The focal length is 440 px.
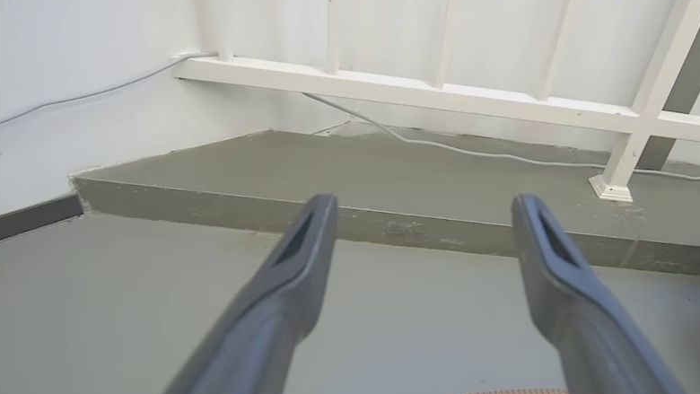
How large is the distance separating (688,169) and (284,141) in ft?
3.148

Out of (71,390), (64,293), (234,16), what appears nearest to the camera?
(71,390)

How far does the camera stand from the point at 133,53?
2.494 ft

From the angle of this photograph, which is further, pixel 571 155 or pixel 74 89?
pixel 571 155

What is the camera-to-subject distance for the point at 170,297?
715 mm

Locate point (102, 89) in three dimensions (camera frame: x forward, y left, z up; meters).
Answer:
(0.766, 0.405, 0.179)

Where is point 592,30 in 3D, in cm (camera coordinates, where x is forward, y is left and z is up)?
(89.8, -53.9, 37.2)

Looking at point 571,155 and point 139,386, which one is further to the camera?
point 571,155

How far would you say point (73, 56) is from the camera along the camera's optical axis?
714mm

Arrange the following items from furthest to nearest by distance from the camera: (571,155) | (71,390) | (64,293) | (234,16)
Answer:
(571,155) > (234,16) > (64,293) > (71,390)

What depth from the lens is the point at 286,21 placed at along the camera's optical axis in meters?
0.902

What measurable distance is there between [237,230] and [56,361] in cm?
32.4

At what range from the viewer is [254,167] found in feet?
2.877

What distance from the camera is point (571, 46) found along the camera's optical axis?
0.921 metres

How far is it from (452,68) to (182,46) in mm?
568

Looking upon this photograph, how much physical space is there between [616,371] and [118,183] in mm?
881

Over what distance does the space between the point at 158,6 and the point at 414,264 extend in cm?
60.6

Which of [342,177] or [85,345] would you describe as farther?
[342,177]

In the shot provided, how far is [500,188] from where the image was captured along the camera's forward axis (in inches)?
33.67

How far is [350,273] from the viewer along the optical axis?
0.764 m

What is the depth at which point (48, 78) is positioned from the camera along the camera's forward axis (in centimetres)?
71.4

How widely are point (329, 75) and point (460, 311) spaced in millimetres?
468

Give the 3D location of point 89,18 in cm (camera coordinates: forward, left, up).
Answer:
(69.8, 39.3, 27.2)
